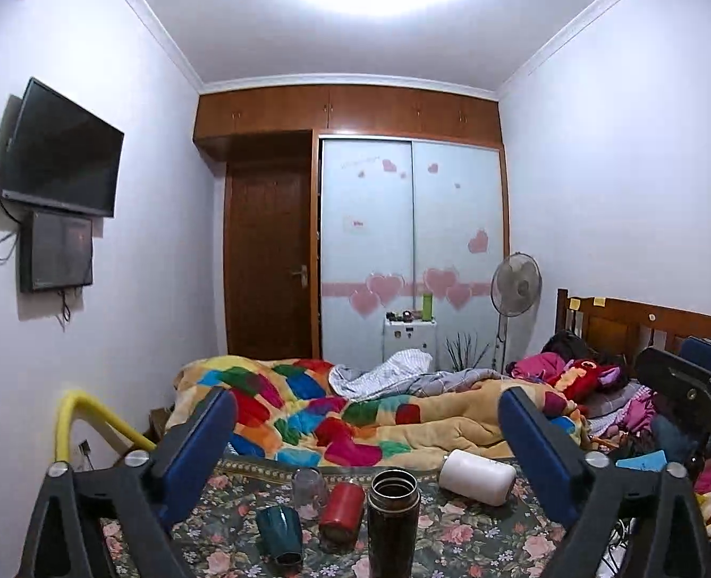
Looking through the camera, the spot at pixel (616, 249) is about 48.8 inches away.
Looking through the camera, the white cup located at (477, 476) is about 18.8 inches away.
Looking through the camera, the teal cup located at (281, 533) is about 14.7 inches away.
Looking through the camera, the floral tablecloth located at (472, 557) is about 13.8 inches away.
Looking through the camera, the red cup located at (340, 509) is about 17.2 inches away.
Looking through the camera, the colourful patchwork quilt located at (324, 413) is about 40.3 inches away.
